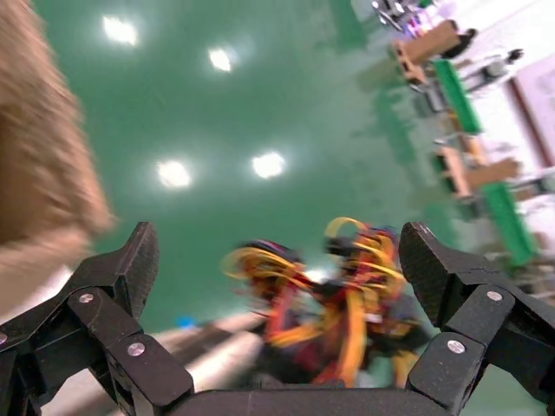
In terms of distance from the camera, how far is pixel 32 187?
216 millimetres

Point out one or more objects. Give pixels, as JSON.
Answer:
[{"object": "blurred wires", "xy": [335, 295]}]

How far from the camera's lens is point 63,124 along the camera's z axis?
0.207 meters

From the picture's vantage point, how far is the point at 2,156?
0.743 feet

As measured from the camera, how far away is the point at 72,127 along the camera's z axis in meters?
0.210

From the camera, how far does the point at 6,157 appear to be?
225mm
